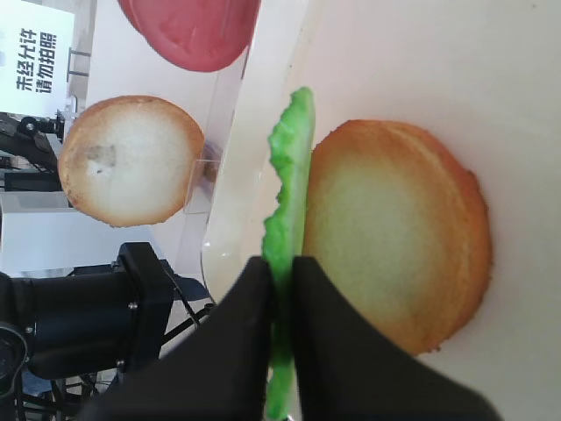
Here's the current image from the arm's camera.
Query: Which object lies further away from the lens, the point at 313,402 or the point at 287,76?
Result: the point at 287,76
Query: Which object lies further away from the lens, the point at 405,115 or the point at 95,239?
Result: the point at 95,239
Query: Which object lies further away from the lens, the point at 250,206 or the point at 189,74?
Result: the point at 189,74
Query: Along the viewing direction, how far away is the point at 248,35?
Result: 25.4 cm
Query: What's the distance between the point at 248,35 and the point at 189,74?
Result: 11.1 cm
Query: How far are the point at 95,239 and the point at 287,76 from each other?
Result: 78.6 cm
